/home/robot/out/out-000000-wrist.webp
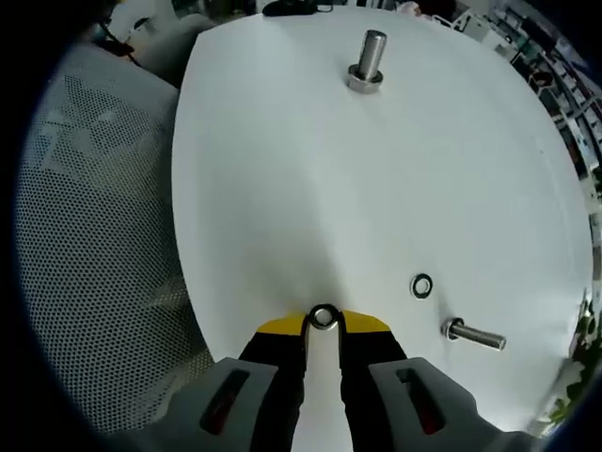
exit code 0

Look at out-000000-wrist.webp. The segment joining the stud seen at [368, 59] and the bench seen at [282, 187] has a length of 0.142 m.
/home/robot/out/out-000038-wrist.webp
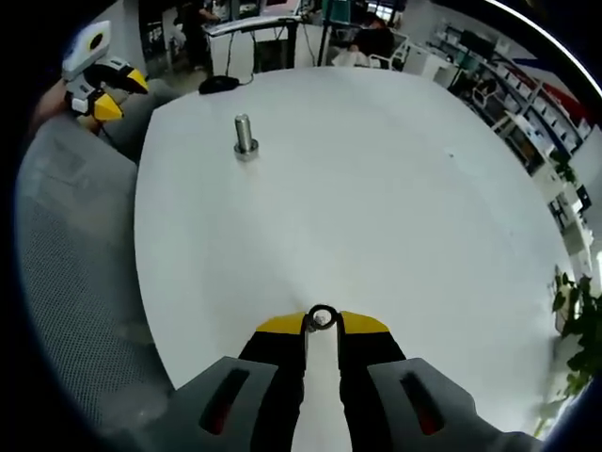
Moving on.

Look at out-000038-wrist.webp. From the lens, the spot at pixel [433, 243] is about 0.237 m away.
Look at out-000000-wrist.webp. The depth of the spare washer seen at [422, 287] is 0.128 m.
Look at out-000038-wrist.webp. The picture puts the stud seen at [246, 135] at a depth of 0.235 m.
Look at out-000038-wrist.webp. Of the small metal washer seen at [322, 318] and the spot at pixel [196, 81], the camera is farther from the spot at pixel [196, 81].
